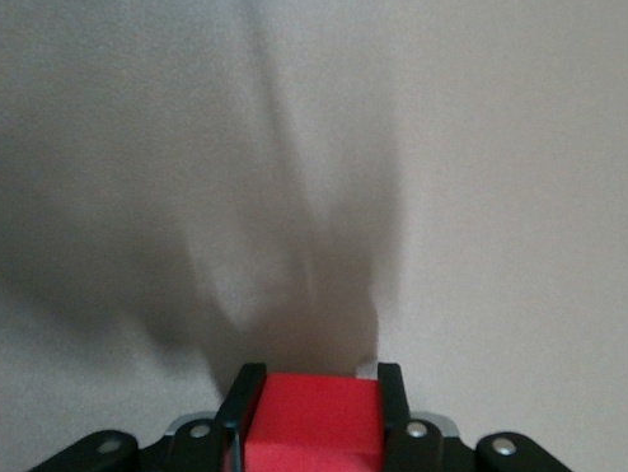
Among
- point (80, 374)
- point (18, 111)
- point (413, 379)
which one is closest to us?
point (18, 111)

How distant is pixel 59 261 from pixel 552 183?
15.7 centimetres

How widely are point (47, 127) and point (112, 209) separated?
2.6 centimetres

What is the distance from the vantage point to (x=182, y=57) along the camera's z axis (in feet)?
0.442

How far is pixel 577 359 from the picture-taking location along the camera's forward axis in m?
0.186

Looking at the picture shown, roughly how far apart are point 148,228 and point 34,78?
4.7cm

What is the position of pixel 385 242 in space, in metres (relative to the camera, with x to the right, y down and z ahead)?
(0.024, 0.002, 0.160)

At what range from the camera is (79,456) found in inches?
4.35

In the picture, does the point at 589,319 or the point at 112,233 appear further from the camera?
the point at 589,319

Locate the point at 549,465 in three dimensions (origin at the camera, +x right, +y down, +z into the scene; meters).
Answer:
(0.050, 0.048, 0.100)

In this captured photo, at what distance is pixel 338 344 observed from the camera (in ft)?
0.547

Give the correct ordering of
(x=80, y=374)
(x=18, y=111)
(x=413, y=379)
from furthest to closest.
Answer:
(x=413, y=379), (x=80, y=374), (x=18, y=111)

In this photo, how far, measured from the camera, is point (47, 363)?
0.151 metres

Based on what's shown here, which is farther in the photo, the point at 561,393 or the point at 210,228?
the point at 561,393

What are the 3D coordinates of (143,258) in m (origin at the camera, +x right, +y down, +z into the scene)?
(-0.049, 0.007, 0.147)

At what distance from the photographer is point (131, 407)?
16.0 cm

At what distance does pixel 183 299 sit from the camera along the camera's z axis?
15.3cm

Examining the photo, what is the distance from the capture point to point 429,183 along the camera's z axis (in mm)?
157

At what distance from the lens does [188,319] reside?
0.155 m

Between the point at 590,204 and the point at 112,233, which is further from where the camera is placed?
the point at 590,204

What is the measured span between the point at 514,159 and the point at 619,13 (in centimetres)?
5.8

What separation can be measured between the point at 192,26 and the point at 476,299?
0.412 feet
